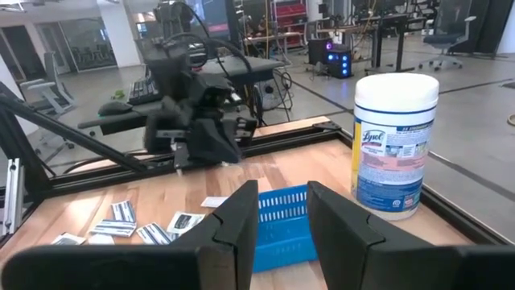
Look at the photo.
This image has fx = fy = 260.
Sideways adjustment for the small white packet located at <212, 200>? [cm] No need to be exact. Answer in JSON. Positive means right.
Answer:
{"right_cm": -10}
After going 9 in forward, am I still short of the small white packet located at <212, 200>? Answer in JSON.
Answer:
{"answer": true}
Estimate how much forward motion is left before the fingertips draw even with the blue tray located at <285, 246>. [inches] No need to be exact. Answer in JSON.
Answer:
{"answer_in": 7}
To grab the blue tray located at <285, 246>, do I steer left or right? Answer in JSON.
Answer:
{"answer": "right"}
